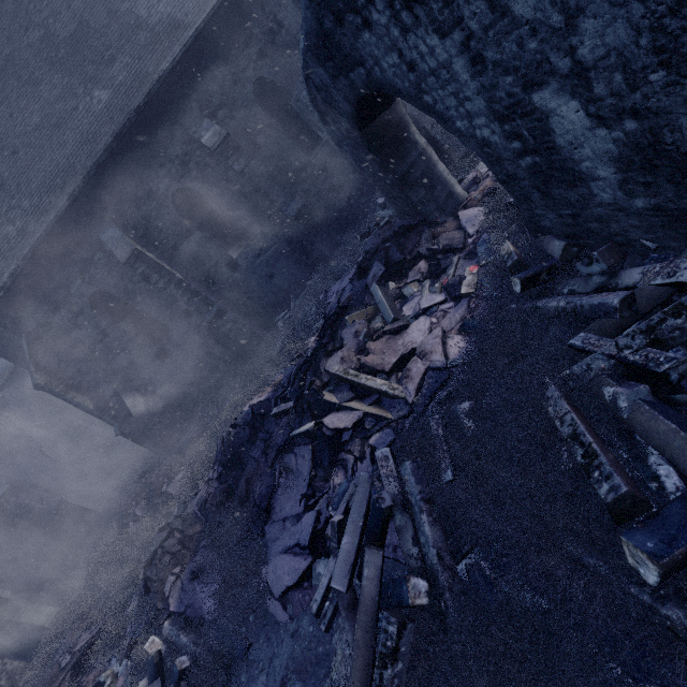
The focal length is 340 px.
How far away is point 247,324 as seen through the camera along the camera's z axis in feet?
38.6

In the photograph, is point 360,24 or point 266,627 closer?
point 360,24

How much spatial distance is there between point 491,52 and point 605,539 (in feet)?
11.9

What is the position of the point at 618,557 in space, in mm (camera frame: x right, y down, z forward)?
(1710, 1330, 2133)

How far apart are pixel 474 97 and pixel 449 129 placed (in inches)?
25.4

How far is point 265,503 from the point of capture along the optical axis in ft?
18.3

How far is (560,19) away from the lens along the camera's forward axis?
6.93 feet

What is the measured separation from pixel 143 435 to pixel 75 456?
448 inches

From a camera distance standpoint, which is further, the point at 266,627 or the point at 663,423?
the point at 266,627

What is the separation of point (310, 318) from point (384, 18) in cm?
705

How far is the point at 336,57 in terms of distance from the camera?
4.29m

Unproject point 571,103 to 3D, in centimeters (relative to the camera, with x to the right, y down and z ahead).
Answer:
(166, -174, 250)

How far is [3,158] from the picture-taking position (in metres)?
10.9

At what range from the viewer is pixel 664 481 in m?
2.30

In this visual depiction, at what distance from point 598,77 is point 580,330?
2.08 m

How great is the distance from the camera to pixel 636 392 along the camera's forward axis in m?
2.49

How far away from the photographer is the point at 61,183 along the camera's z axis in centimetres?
1028

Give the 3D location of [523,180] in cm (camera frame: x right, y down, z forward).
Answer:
(187, -169, 357)

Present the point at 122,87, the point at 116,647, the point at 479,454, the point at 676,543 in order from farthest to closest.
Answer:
the point at 122,87, the point at 116,647, the point at 479,454, the point at 676,543

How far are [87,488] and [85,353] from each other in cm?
1071

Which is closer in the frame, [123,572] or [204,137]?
[123,572]

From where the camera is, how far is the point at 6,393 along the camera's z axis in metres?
18.9

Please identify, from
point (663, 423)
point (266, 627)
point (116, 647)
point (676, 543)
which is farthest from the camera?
point (116, 647)
